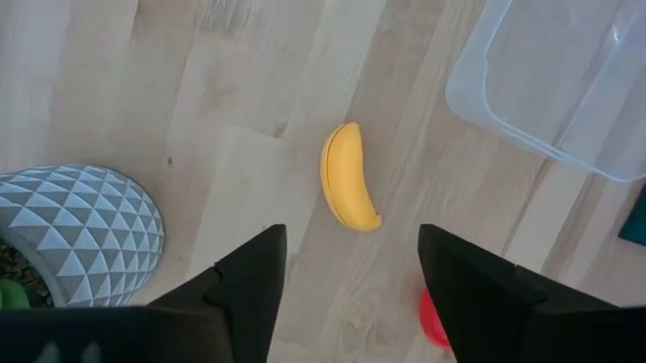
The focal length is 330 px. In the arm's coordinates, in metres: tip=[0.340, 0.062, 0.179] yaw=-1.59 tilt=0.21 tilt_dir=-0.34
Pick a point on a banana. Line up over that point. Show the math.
Banana: pixel (341, 154)
Spot straight below the gripper: (325, 179)
Offset right in the picture ~ 0.013 m
Offset up in the picture ~ 0.020 m
Picture right, in the arm's axes = (cos(yaw), sin(yaw)) = (cos(-1.59), sin(-1.59)) = (-0.019, -1.000)
Picture up, in the arm's axes = (-sin(yaw), cos(yaw)) = (1.000, -0.019)
Move = offset right * picture right + offset up * picture up = 0.013 * (-0.019, -1.000) + 0.020 * (1.000, -0.019) = (0.020, -0.013) m
Target = tip + move = (0.340, 0.062) + (0.020, -0.013) = (0.360, 0.049) m
Distance to move = sqrt(0.020**2 + (-0.013)**2) = 0.024 m
Lined up before the move (within 0.02 m)? 0.024 >= 0.02, so no
